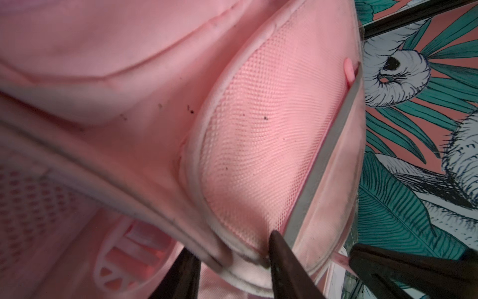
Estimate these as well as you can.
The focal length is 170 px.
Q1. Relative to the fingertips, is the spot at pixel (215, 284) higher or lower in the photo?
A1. The spot at pixel (215, 284) is lower in the photo.

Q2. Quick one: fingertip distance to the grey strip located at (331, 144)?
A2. Looks like 102 millimetres.

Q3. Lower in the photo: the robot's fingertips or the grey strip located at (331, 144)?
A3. The robot's fingertips are lower in the photo.

